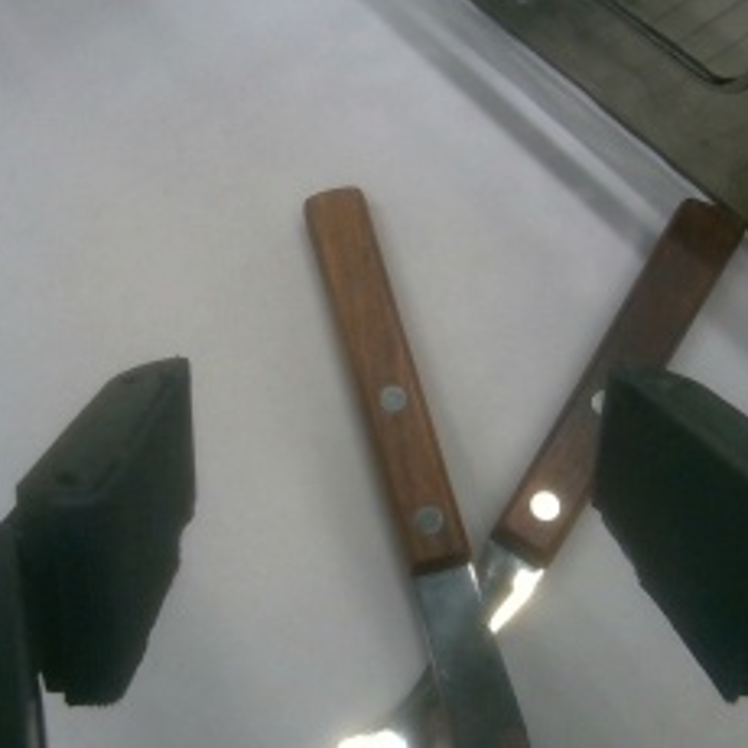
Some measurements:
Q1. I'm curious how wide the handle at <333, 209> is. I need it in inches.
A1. About 0.5 in across.

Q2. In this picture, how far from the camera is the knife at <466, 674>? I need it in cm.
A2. Maybe 13.6 cm.

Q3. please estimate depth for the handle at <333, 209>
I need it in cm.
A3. Somewhere near 17.7 cm.

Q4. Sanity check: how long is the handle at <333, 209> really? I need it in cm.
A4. About 9.3 cm, I think.

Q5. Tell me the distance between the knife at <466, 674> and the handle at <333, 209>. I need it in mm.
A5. Roughly 109 mm in a straight line.

